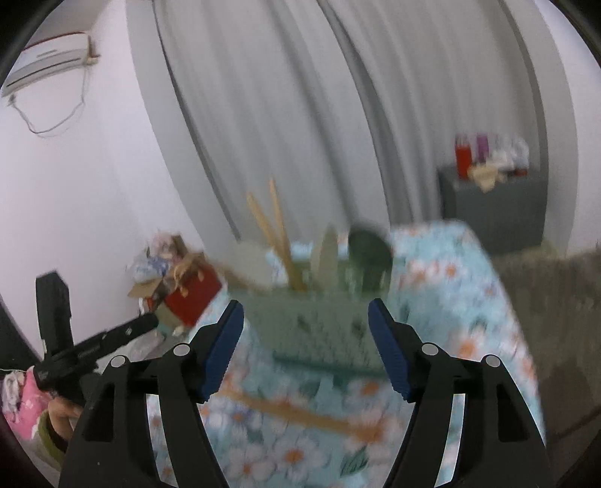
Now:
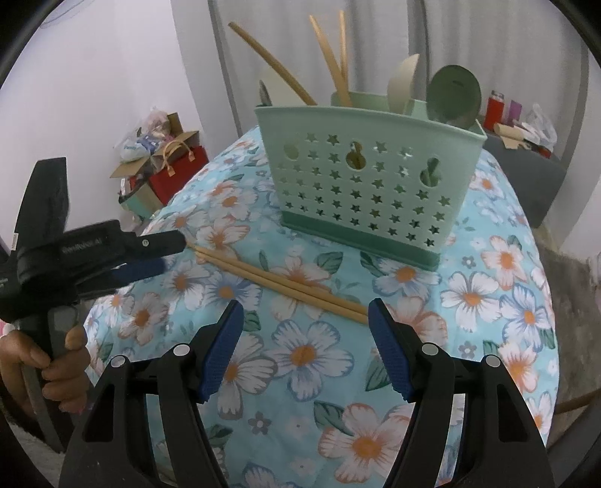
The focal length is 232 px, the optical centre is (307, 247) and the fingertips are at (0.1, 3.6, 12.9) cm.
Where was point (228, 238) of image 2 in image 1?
[234, 377]
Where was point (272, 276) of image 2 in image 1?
[268, 405]
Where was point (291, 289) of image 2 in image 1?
[282, 413]
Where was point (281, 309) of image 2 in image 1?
[277, 426]
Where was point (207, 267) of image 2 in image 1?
[222, 400]
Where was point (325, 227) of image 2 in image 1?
[304, 361]
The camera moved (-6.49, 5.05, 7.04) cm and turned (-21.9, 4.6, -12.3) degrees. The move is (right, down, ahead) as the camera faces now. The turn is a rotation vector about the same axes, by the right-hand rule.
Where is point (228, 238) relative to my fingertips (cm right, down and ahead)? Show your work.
In image 1: (234, 377)
Lens distortion: too large to triangulate
Depth ≈ 23.6 cm
Right of the camera ≈ -8.4 cm
Down from the camera ≈ -1.0 cm
Offset = (right, down, depth) - fingertips = (-8.4, -1.0, 23.6) - (0.1, 3.6, 12.9) = (-8.5, -4.6, 10.7) cm
Between the fingers? no
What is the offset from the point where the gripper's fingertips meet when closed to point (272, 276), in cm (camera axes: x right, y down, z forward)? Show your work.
In image 1: (268, 405)
Lens distortion: too large to triangulate
Depth ≈ 20.6 cm
Right of the camera = (x - centre x) * depth / focal length = (272 - 307) * 20.6 / 232 = -3.1 cm
Down from the camera = (y - centre y) * depth / focal length = (276 - 247) * 20.6 / 232 = 2.6 cm
Offset = (right, down, depth) - fingertips = (-3.1, 2.6, 20.6) - (0.1, 3.6, 12.9) = (-3.2, -1.0, 7.7) cm
Between the fingers? no
